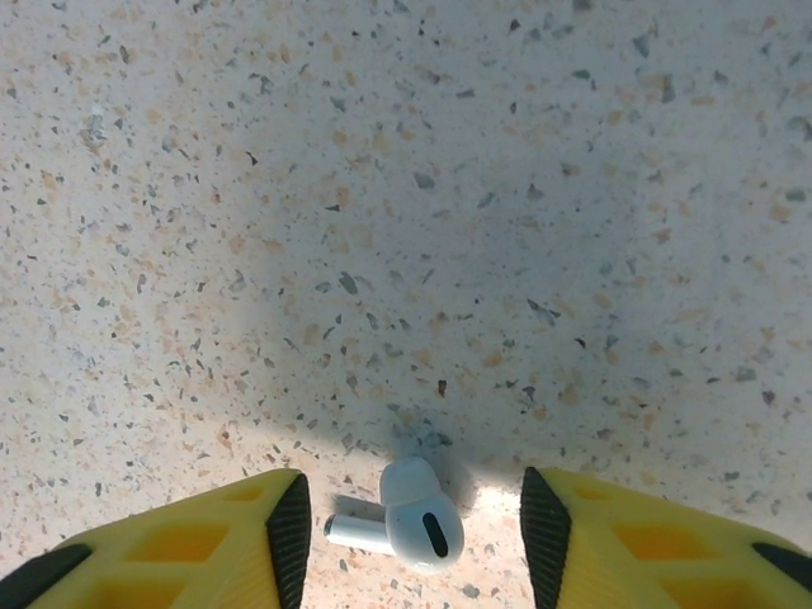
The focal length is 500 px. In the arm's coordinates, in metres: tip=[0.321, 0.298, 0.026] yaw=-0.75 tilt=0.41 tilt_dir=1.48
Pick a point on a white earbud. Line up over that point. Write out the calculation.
White earbud: pixel (421, 532)
Where the gripper would land: (421, 481)
Error right in the picture: about 0.001 m
Error up in the picture: about -0.009 m
Picture right, in the arm's axes = (cos(yaw), sin(yaw)) = (cos(-0.75), sin(-0.75)) = (0.732, -0.682)
Picture up, in the arm's axes = (-sin(yaw), cos(yaw)) = (0.682, 0.732)
Move = error right * picture right + error up * picture up = 0.001 * (0.732, -0.682) + (-0.009) * (0.682, 0.732) = (-0.005, -0.007) m
New position = tip + move = (0.321, 0.298) + (-0.005, -0.007) = (0.316, 0.291) m
Distance to move = sqrt((-0.005)^2 + (-0.007)^2) = 0.009 m
Lined up before moving (within 0.02 m)? 0.009 < 0.02, so yes
